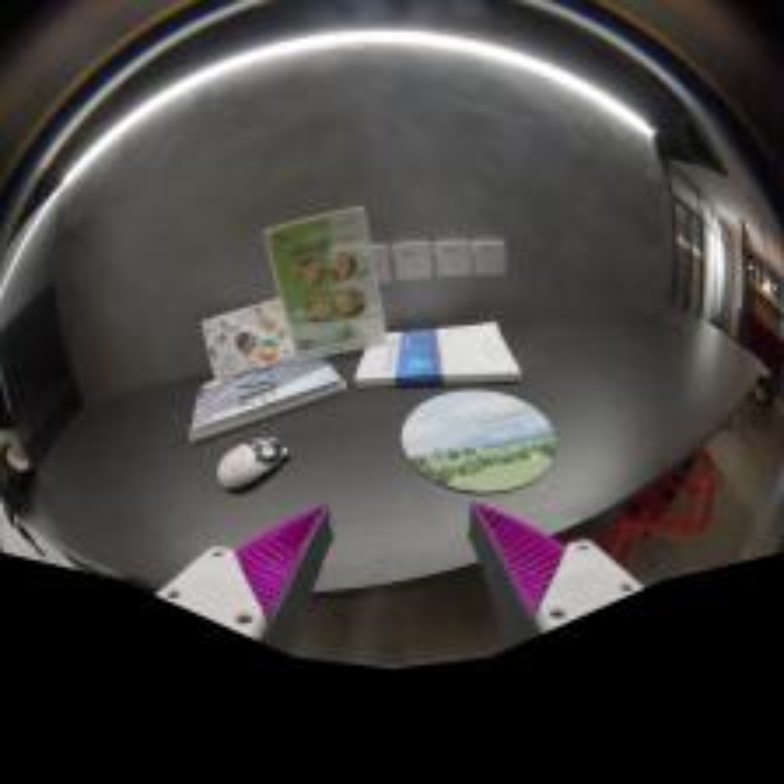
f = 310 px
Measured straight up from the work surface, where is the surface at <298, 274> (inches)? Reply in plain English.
Its height is 8 inches.

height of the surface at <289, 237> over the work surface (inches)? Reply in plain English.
Its height is 11 inches.

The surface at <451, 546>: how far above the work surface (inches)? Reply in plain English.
It's 0 inches up.

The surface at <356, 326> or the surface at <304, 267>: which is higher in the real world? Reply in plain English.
It's the surface at <304, 267>.

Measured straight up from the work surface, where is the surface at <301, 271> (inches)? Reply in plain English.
It's 8 inches up.

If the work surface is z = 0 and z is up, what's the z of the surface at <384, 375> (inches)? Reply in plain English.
Its height is 1 inch.

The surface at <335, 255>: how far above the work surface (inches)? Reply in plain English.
It's 9 inches up.

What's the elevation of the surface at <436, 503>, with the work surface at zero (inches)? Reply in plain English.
Its height is 0 inches.

